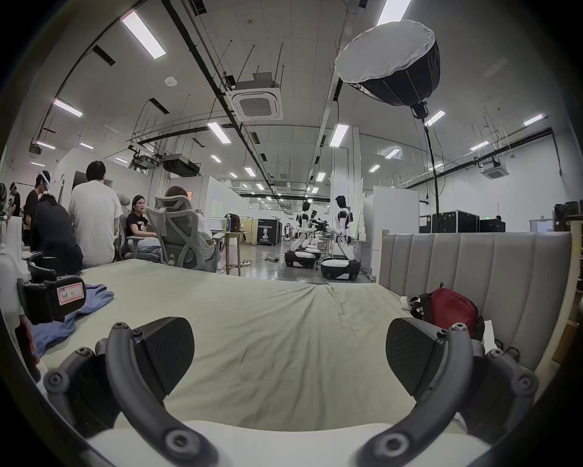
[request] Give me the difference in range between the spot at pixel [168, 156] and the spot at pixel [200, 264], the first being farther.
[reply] About 391 cm
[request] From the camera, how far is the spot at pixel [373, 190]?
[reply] About 294 cm
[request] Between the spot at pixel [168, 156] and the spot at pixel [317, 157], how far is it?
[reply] About 605 cm
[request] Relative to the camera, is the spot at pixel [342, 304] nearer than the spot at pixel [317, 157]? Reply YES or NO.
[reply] YES
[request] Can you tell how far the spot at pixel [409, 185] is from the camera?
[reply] About 634 cm
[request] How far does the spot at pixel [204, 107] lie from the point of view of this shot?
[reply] About 421 cm
